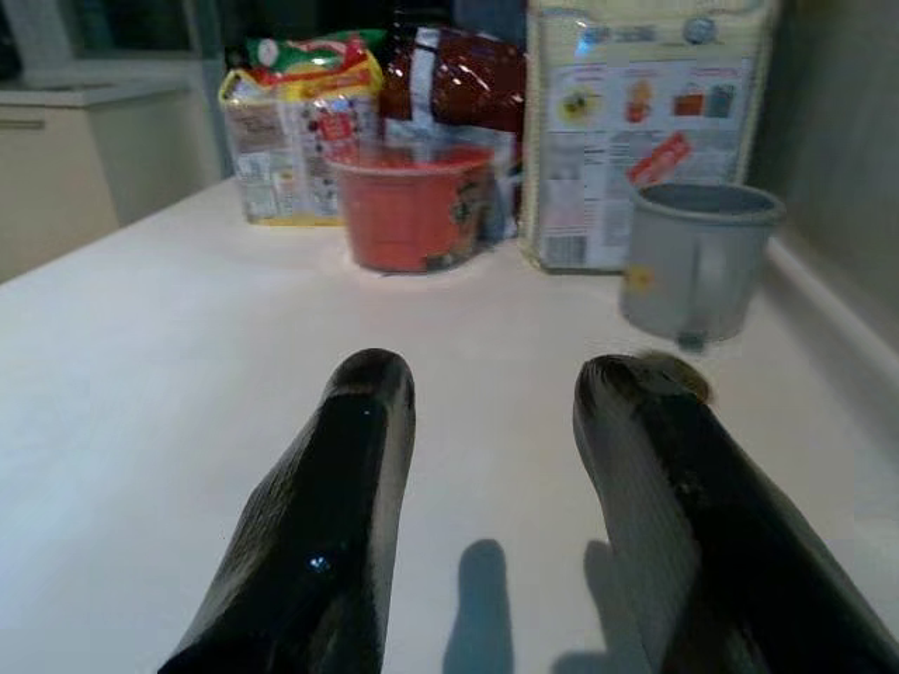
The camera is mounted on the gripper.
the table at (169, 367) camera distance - 0.323 m
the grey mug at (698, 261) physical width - 0.075 m
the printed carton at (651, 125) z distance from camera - 0.372 m
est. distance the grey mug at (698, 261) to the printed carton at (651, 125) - 0.117 m
